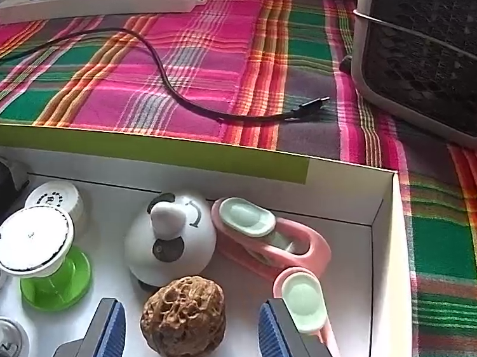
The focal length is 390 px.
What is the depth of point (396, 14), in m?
0.177
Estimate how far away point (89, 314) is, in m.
0.151
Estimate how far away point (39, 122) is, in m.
0.245
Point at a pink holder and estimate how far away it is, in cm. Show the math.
Location: (253, 253)
Edges: (216, 231), (328, 263)
Size in the image = √((328 − 216)² + (263 − 231)²) = 116 px
True size ≈ 4.4 cm
Depth = focal length × true size ÷ size in the image = 390 × 4.4 ÷ 116 = 14.8 cm
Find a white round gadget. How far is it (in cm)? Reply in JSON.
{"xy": [33, 239], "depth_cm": 13.8}
